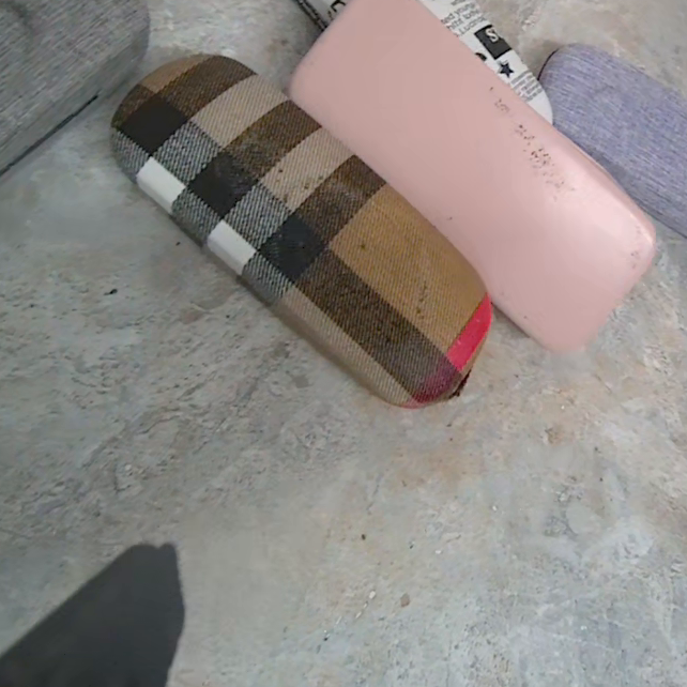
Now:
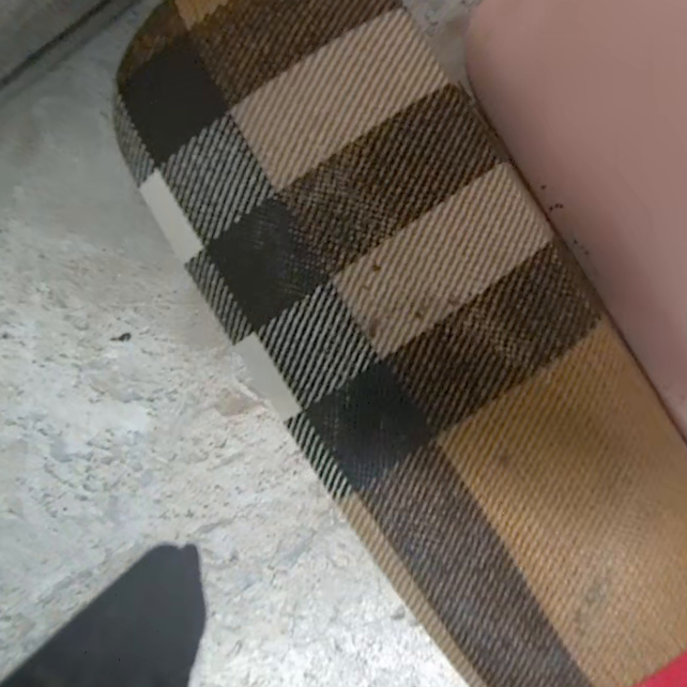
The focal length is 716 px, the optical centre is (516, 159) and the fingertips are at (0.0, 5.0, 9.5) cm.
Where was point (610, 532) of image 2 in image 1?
[420, 264]
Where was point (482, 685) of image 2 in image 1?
[381, 372]
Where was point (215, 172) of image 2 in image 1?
[187, 148]
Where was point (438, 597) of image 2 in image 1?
[349, 327]
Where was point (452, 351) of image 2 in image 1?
[325, 200]
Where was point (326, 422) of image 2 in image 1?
[271, 252]
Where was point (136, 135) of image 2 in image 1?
[134, 145]
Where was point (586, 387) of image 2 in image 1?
[390, 205]
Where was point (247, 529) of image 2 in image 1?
[215, 386]
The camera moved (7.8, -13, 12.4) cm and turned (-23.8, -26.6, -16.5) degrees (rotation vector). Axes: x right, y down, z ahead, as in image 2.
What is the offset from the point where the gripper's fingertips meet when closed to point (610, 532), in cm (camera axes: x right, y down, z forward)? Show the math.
Same point in image 1: (420, 264)
Lens distortion: small
With the camera's turn undone = (420, 264) rotated by (23.8, 26.6, 16.5) degrees = (783, -25)
Disparity in y = -25 - 532 = -557 px
Pixels from centre = -25 - 159 = -184 px
Depth = (focal length × move down - pixels from centre × move ahead) / disparity = (716 × (-13) - (-184) × 12.4) / (-557) = (-9308 - (-2281.6)) / (-557) = -7026.4 / (-557) = 12.6 cm
Right of the camera ≈ 1.7 cm
Down from the camera ≈ 6.1 cm
Offset = (right, down, depth) - fingertips = (1.7, 6.1, 12.6) - (0.0, 5.0, 9.5) = (1.7, 1.1, 3.1) cm
Between the fingers? no
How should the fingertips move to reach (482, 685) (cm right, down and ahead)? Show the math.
Same point in image 1: (381, 372)
Lens distortion: small
With the camera's turn undone = (381, 372) rotated by (23.8, 26.6, 16.5) degrees = (708, 70)
Disparity in y = 70 - 685 = -615 px
Pixels from centre = 70 - 159 = -89 px
Depth = (focal length × move down - pixels from centre × move ahead) / disparity = (716 × (-13) - (-89) × 12.4) / (-615) = (-9308 - (-1103.6)) / (-615) = -8204.4 / (-615) = 13.3 cm
Right of the camera ≈ -0.6 cm
Down from the camera ≈ 9.1 cm
Offset = (right, down, depth) - fingertips = (-0.6, 9.1, 13.3) - (0.0, 5.0, 9.5) = (-0.6, 4.1, 3.8) cm
Between the fingers? no
